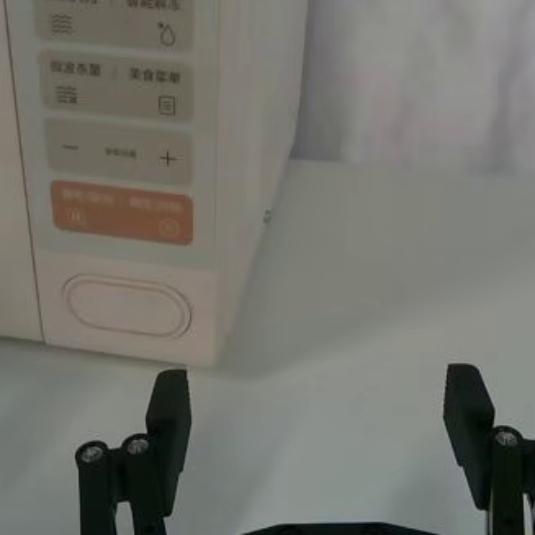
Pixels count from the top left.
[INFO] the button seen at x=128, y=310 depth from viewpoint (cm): 27.8
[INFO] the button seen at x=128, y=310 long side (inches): 2.2
